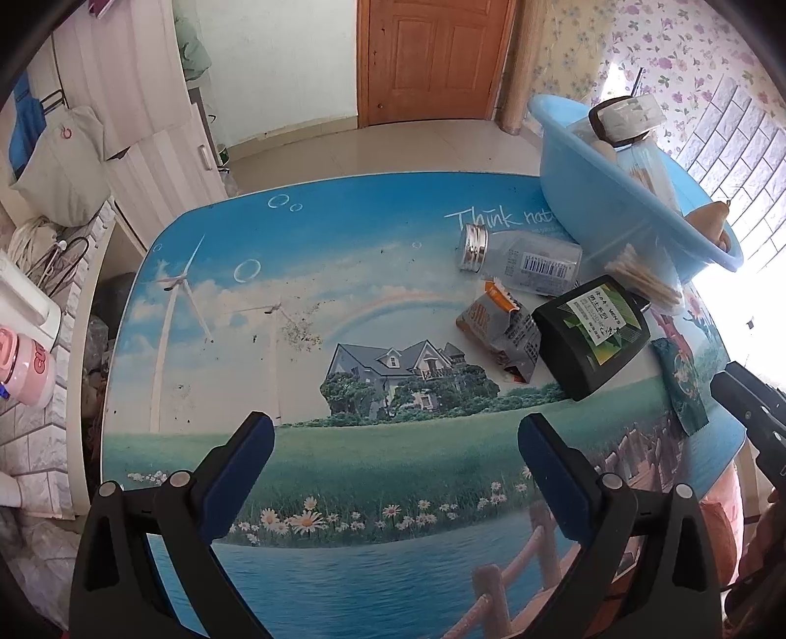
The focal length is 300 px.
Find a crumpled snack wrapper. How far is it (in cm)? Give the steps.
Location: (501, 334)
Opposite edges: (490, 353), (527, 309)
Apparent size = sqrt((527 - 490)^2 + (353 - 309)^2) = 57 px
True size: about 2.8 cm
Depth = focal length * true size / apparent size = 300 * 2.8 / 57 = 14.7 cm
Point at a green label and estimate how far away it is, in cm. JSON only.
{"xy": [595, 334], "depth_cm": 15.1}
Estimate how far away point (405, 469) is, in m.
0.136
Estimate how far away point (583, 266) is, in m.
0.211
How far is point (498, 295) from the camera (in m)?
0.138
